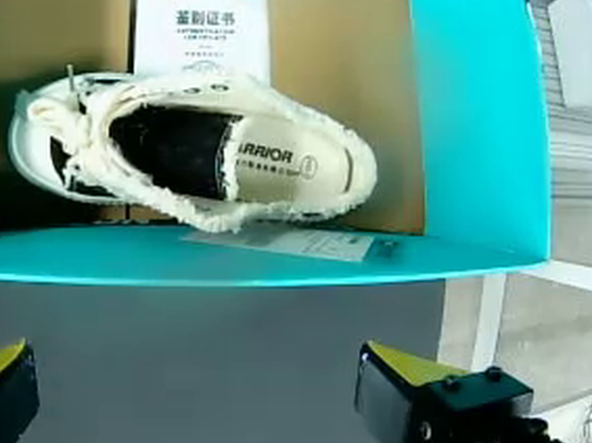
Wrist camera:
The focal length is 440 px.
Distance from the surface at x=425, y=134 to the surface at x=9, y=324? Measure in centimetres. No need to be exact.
approx 39 centimetres

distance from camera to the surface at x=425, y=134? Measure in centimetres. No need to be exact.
That's 36 centimetres.

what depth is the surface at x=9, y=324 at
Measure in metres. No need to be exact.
Maybe 0.31 metres.

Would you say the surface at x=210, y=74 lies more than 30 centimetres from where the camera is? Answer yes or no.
no

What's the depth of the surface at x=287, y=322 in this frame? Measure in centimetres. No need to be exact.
Approximately 36 centimetres.

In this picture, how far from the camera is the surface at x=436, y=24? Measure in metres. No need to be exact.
It's roughly 0.33 metres from the lens.

